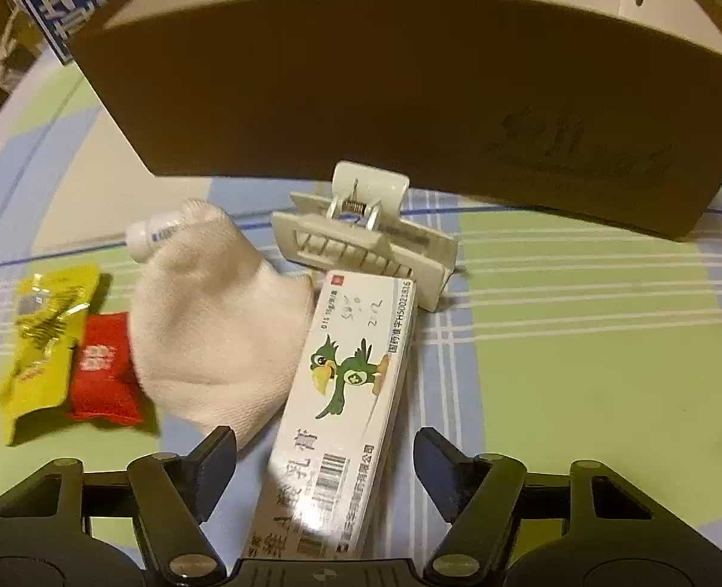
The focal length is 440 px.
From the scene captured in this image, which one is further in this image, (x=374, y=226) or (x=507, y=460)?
(x=374, y=226)

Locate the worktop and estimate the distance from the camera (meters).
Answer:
[594, 334], 0.192 meters

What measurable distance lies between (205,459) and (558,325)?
165 mm

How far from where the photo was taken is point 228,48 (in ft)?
0.573

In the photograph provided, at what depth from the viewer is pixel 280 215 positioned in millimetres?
208

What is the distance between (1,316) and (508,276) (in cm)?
32.5

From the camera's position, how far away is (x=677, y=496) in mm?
148

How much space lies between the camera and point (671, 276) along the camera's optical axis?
202 millimetres

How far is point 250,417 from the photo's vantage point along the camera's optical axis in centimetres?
17.5

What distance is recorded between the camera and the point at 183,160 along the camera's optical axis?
25.7 cm

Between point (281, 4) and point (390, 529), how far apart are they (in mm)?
213

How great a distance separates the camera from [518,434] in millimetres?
175

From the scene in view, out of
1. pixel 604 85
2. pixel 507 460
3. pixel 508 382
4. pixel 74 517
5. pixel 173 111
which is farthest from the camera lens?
pixel 173 111

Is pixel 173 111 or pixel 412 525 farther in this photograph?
pixel 173 111

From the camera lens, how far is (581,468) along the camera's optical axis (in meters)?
0.082

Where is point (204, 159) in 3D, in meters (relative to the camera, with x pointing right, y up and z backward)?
(-0.093, 0.083, -0.252)

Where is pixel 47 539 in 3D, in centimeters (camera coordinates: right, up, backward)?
(-4.8, -3.7, -4.9)

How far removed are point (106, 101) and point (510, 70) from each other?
0.703 ft
